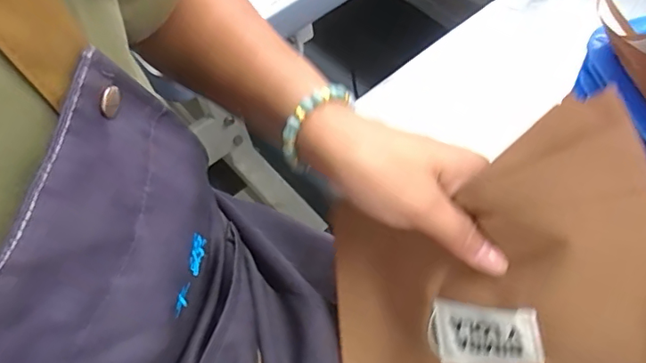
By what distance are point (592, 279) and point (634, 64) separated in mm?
173

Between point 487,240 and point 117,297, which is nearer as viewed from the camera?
point 117,297

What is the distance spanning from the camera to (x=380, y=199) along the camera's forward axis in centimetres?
26.9

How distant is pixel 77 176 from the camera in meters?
0.180

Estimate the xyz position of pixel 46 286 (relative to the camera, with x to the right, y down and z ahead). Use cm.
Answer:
(-9.0, 3.4, 17.3)

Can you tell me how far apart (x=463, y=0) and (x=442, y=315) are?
3.666 feet

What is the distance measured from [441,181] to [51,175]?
0.180 metres

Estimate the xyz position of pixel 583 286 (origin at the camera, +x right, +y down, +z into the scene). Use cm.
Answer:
(13.2, 5.3, 25.5)

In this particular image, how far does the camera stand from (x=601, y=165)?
234 mm

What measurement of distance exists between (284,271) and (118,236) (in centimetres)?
18.8

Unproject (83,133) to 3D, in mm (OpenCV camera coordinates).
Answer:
(-82, -16, 182)

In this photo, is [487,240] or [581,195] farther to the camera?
[487,240]

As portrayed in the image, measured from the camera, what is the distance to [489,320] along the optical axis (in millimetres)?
283

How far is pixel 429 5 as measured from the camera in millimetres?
1299

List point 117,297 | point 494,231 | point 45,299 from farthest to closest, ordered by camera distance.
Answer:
point 494,231 > point 117,297 > point 45,299

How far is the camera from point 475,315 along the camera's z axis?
0.941ft

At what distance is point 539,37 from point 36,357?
770 millimetres

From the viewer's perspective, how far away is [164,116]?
0.740ft

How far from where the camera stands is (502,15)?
2.494ft

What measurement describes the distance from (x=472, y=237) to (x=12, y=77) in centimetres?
21.7

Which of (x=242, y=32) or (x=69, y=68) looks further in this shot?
(x=242, y=32)

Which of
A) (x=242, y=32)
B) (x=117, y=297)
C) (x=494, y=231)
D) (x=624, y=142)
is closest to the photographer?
(x=117, y=297)

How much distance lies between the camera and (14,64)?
17.4 centimetres
